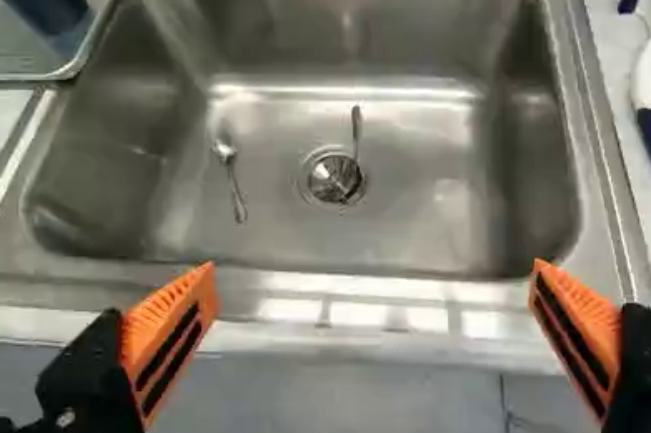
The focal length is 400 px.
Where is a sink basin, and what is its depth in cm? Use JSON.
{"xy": [482, 172], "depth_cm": 58.0}
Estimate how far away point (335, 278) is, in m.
0.331
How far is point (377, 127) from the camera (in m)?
0.641
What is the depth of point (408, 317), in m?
0.316
